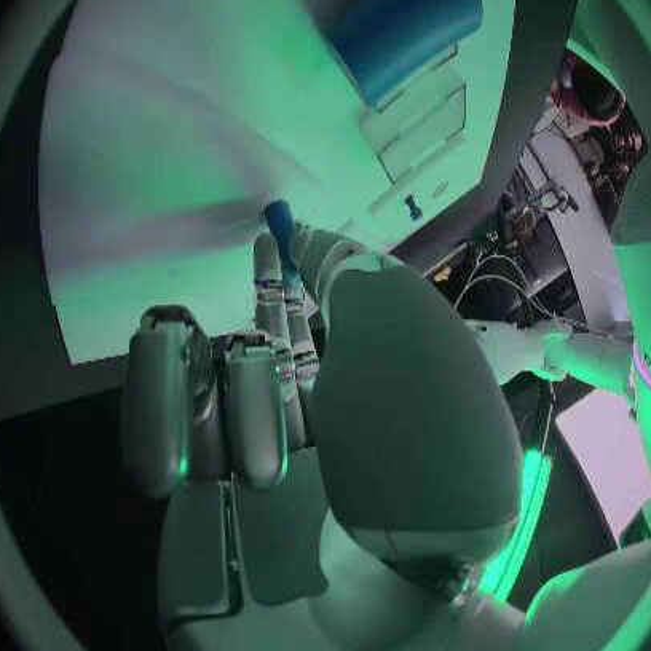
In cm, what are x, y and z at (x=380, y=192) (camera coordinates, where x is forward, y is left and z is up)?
(18.2, -5.1, 10.1)

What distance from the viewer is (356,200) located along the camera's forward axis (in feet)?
0.58

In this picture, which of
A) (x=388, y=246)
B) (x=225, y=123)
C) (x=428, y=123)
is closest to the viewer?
(x=225, y=123)

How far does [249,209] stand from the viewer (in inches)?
5.02

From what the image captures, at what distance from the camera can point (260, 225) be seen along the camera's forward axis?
145mm

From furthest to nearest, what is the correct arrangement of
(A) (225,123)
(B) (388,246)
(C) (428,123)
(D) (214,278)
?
(B) (388,246), (D) (214,278), (C) (428,123), (A) (225,123)

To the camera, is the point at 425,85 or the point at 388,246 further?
the point at 388,246

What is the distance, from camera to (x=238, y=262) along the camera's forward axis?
168 mm

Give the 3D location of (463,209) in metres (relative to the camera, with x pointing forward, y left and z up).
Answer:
(0.336, -0.264, 0.179)

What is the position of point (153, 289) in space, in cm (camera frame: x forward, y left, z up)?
(13.0, 12.8, 2.0)

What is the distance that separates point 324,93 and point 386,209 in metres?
0.14

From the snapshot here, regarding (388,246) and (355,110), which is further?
(388,246)

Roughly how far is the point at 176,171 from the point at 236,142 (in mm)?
31

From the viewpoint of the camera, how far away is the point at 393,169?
0.426ft

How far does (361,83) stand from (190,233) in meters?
0.12

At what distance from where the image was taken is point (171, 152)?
6.9cm

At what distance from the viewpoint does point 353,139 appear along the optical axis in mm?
117

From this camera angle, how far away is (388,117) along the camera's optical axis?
0.10 meters

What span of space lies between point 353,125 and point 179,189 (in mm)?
102

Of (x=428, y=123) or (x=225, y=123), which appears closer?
(x=225, y=123)

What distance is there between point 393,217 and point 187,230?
21.2 cm

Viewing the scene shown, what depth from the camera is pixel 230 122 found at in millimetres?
75

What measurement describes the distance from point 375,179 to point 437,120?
68 mm
